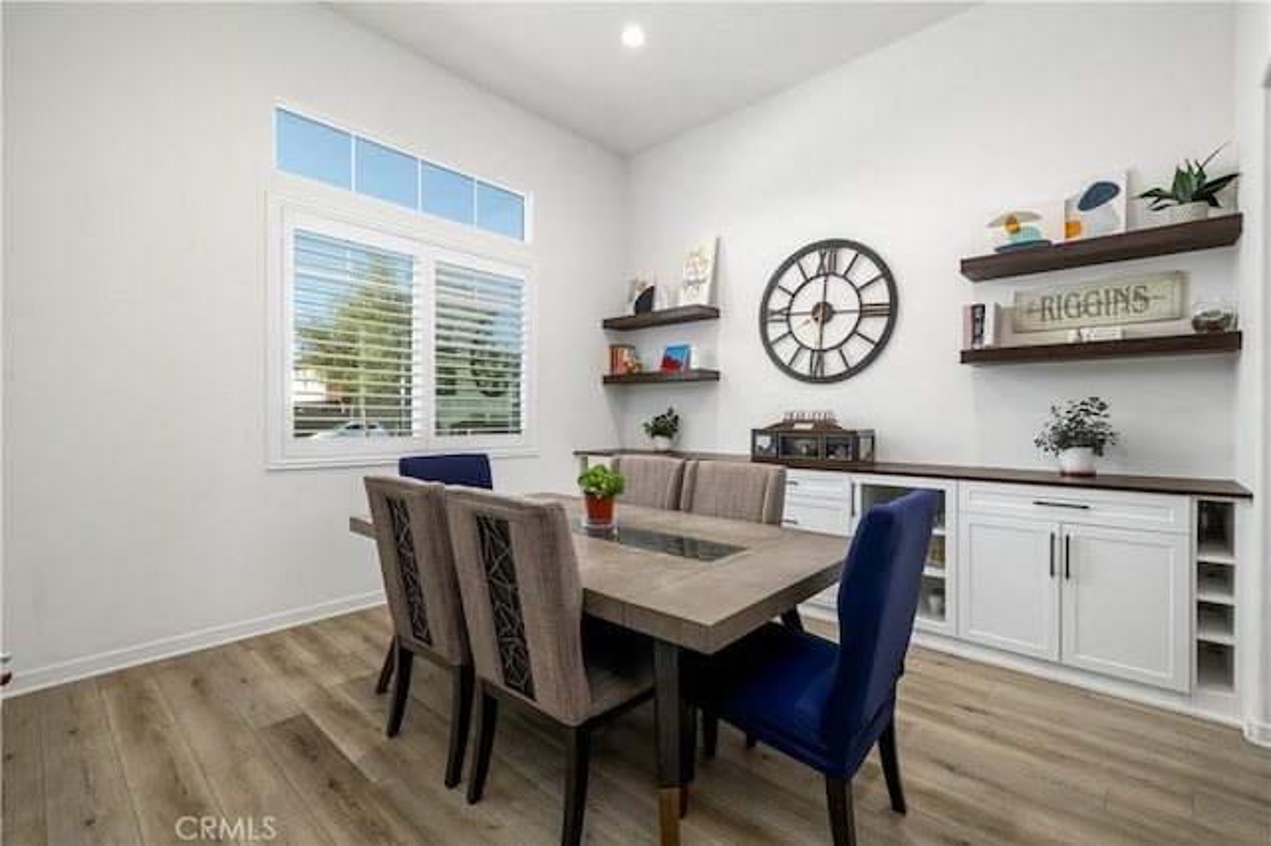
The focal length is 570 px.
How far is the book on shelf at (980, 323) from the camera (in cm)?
308.2
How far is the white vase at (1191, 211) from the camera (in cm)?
248.2
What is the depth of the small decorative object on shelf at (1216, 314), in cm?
243.6
